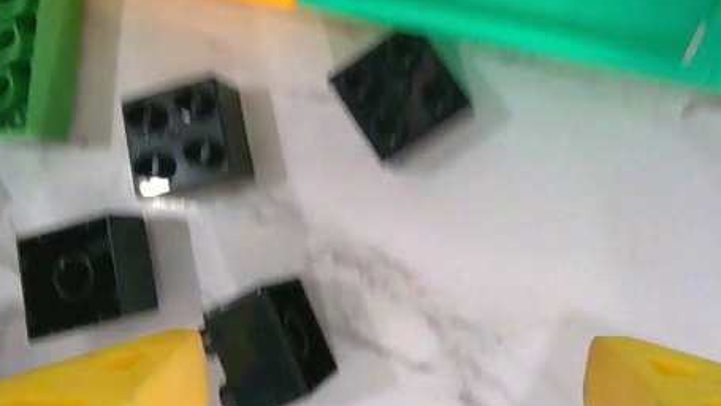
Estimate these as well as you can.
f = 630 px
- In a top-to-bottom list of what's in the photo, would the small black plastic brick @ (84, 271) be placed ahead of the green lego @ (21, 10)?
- no
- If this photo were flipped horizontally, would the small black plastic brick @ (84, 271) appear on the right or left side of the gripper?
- right
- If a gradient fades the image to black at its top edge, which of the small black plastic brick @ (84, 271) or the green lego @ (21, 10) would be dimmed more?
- the green lego
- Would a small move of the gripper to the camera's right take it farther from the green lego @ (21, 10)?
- yes
